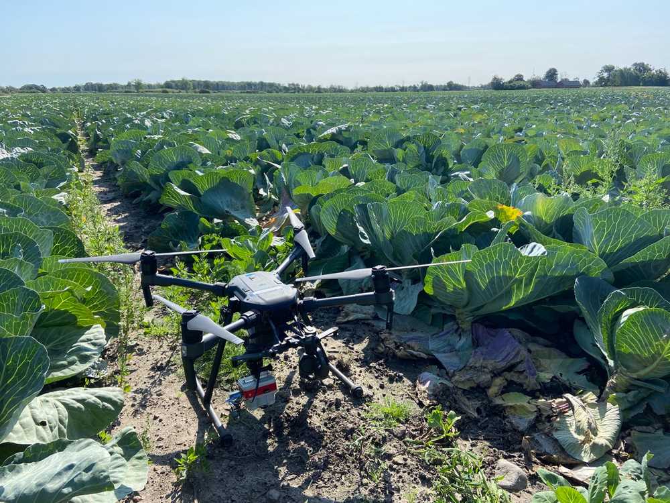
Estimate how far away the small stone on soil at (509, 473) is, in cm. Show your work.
Opposite edges: (510, 461), (510, 491)
Physical size: about 13.1 cm
Apparent size = 491 - 461 = 30 px
Focal length: about 470 px
Depth = focal length * physical size / apparent size = 470 * 13.1 / 30 = 205.2 cm
